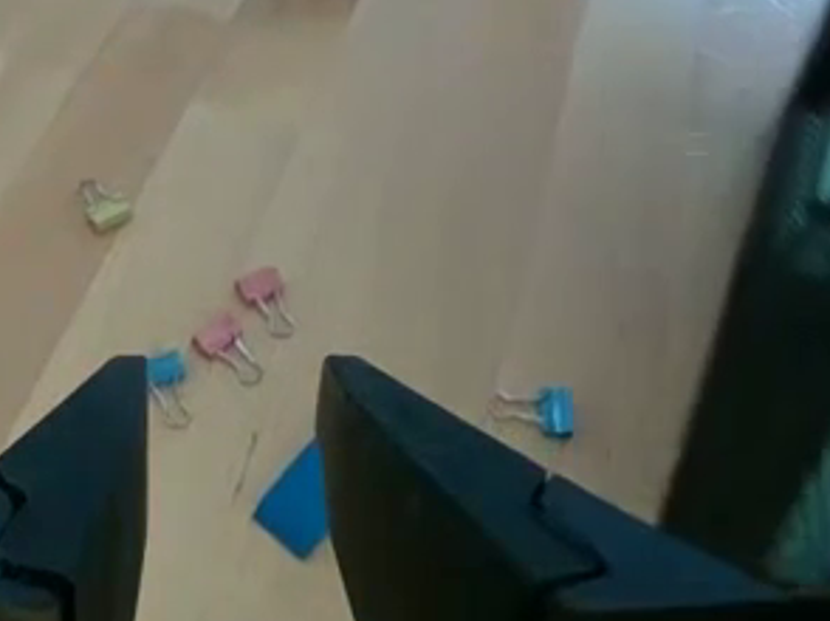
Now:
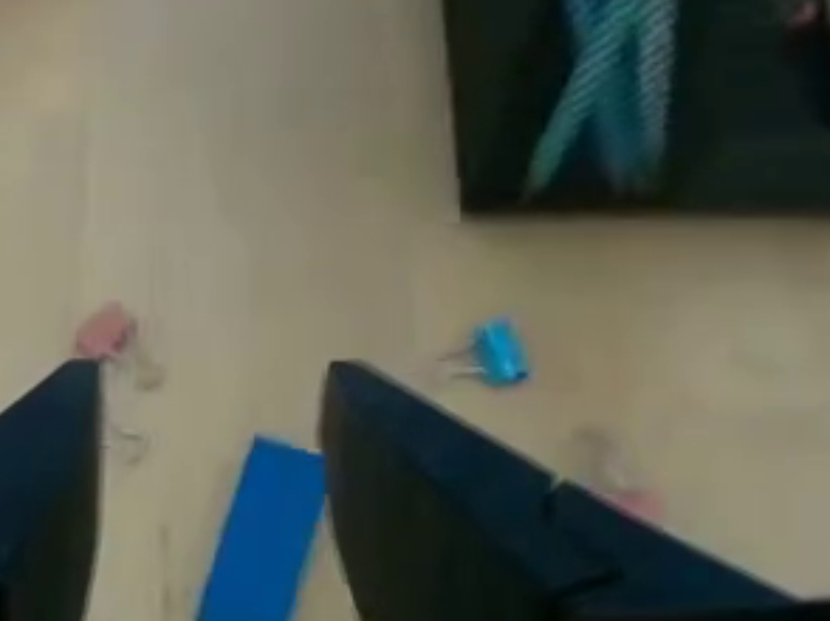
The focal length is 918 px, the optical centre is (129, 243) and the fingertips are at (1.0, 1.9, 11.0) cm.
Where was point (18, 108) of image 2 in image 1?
[250, 103]
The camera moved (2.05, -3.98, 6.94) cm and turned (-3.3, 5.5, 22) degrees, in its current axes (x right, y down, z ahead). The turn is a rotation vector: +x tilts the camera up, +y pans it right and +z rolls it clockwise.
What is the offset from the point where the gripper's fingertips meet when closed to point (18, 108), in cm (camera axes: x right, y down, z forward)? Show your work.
Same point in image 1: (250, 103)
Lens distortion: small
Without the rotation = (250, 103) rotated by (3.3, -5.5, -22) degrees = (93, 32)
Parallax in y = 32 − 108 = -76 px
Pixels from centre = 32 − 243 = -211 px
Depth = (focal length × move down − pixels from centre × move ahead) ÷ parallax = (918 × (-3.98) − (-211) × 6.94) ÷ (-76) = (-3653.64 − (-1464.34)) ÷ (-76) = -2189.3 ÷ (-76) = 28.8 cm
Right of the camera = (x − centre x) × depth ÷ focal length = (18 − 129) × 28.8 ÷ 918 = -3.5 cm
Down from the camera = (y − centre y) × depth ÷ focal length = (108 − 243) × 28.8 ÷ 918 = -4.2 cm
From the fingertips = (right, down, depth) − fingertips = (-3.5, -4.2, 28.8) − (1.0, 1.9, 11.0) = (-4.5, -6.1, 17.8) cm
Between the fingers? no
